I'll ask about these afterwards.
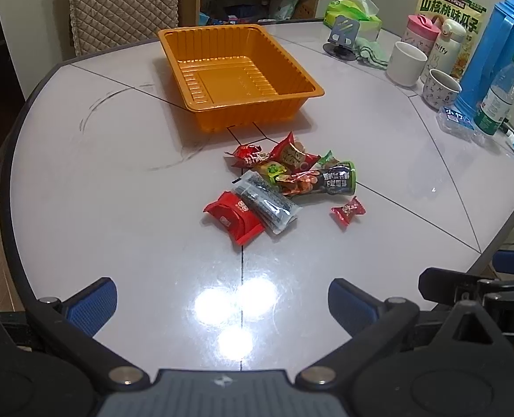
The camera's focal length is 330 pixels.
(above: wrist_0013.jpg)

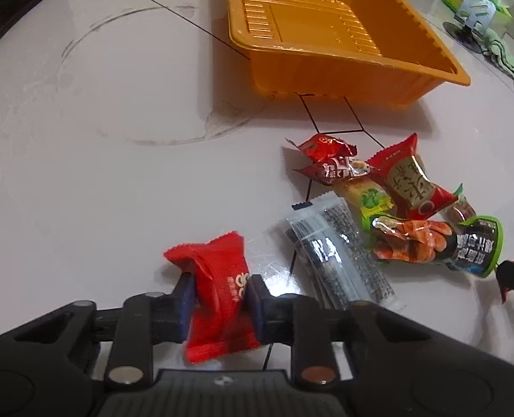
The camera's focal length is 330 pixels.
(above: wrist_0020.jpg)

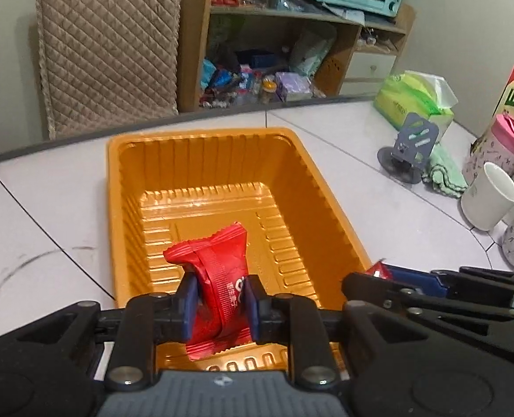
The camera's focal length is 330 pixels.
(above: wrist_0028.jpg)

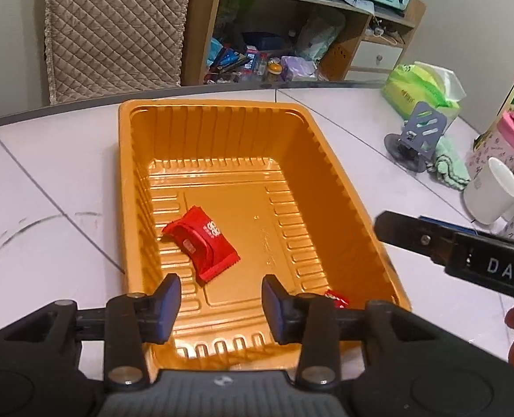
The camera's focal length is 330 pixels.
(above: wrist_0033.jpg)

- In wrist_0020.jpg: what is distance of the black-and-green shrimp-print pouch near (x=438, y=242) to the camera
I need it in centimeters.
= 18.6
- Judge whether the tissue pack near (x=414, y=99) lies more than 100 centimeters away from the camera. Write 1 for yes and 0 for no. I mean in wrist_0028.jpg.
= 0
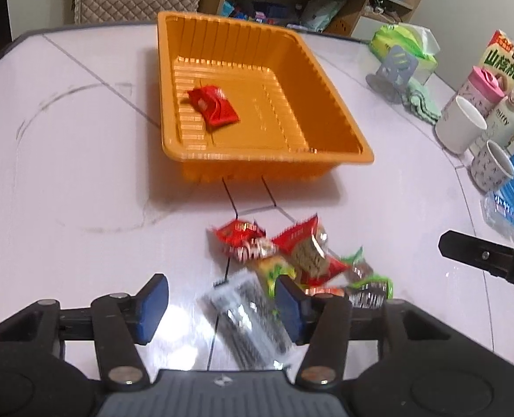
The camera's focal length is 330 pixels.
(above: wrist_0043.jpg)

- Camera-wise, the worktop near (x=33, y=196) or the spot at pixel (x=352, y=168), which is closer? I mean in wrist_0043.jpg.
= worktop near (x=33, y=196)
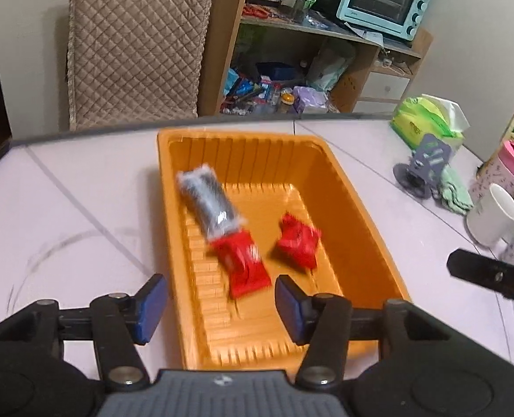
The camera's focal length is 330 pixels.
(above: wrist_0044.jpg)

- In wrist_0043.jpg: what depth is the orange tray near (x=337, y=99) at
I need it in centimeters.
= 37.4
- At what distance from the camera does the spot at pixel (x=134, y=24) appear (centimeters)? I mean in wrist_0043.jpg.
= 46.3
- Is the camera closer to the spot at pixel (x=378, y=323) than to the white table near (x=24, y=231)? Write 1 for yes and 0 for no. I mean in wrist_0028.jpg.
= 1
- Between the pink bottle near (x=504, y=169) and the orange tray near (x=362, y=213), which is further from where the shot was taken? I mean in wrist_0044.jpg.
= pink bottle
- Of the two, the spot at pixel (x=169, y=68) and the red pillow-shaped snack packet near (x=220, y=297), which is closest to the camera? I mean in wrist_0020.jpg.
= red pillow-shaped snack packet near (x=220, y=297)
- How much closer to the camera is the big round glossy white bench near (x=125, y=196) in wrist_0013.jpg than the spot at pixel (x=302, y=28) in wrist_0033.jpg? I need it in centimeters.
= 81.0
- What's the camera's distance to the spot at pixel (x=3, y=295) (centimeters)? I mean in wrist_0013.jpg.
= 56.3
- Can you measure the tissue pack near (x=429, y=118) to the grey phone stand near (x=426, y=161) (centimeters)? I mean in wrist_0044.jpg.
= 15.4
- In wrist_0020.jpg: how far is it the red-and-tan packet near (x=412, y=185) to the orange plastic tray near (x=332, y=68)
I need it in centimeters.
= 10.6
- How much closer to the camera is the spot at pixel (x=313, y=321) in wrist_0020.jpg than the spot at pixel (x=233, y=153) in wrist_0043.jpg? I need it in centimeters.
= 18.1
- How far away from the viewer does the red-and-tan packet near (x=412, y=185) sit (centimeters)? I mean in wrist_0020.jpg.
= 20.5
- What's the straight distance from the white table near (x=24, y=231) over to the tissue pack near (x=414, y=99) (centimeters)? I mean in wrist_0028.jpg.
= 64.5
